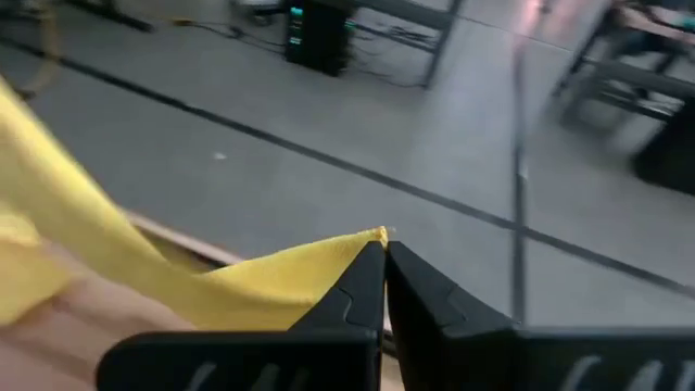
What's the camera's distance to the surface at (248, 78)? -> Approx. 7.2 feet.
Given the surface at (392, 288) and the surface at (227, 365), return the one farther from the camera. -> The surface at (392, 288).
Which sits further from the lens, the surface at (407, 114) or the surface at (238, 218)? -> The surface at (407, 114).
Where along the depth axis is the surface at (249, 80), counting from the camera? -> Approx. 7.2 feet.
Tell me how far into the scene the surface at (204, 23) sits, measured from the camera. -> Approx. 8.6 feet.
